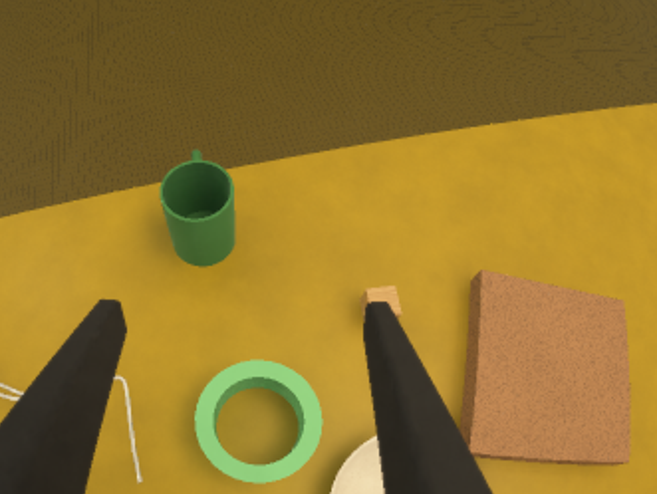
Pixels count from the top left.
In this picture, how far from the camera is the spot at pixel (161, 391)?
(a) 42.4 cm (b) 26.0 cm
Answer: (a) 42.4 cm
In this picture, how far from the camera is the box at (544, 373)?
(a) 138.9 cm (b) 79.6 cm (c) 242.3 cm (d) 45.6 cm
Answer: (d) 45.6 cm
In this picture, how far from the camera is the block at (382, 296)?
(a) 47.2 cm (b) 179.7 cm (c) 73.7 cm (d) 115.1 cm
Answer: (a) 47.2 cm
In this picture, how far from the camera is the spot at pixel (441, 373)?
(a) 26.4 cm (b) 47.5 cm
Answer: (b) 47.5 cm
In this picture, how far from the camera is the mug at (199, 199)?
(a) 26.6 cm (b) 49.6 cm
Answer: (b) 49.6 cm
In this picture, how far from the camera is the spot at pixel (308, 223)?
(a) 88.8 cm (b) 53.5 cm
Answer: (b) 53.5 cm
